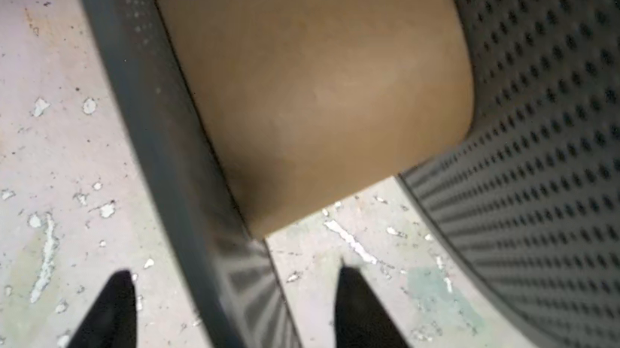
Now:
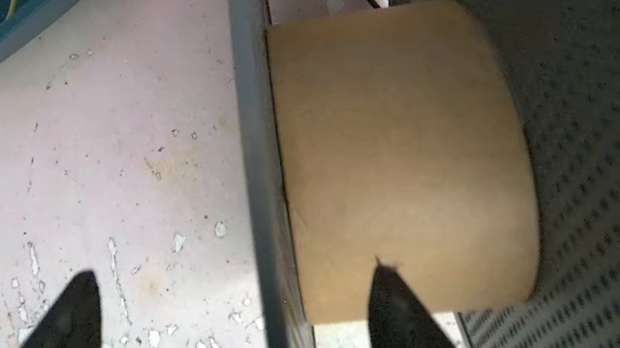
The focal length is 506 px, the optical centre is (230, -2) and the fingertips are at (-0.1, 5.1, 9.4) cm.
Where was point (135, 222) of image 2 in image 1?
out of view
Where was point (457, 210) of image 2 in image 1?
[378, 83]
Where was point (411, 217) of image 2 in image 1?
[323, 98]
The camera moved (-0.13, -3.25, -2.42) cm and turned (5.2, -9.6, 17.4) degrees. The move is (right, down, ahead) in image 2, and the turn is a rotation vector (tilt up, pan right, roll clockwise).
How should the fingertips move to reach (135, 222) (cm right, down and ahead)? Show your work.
Same point in image 1: out of view, so can't triangulate
Depth by eye ≈ 27.5 cm
Right of the camera ≈ -5.2 cm
Down from the camera ≈ 11.3 cm
Offset = (right, down, depth) - fingertips = (-5.2, 11.3, 27.5) - (-0.1, 5.1, 9.4) = (-5.1, 6.2, 18.1) cm
If I closed now, would that point be between the fingertips? no
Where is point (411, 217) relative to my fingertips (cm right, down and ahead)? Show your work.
Same point in image 1: (323, 98)
Lens distortion: small, but non-square pixels can throw off triangulation
Depth by eye ≈ 12.4 cm
Right of the camera ≈ 4.5 cm
Down from the camera ≈ 5.0 cm
Offset = (right, down, depth) - fingertips = (4.5, 5.0, 12.4) - (-0.1, 5.1, 9.4) = (4.6, -0.1, 3.0) cm
If I closed now, would that point be between the fingertips? no
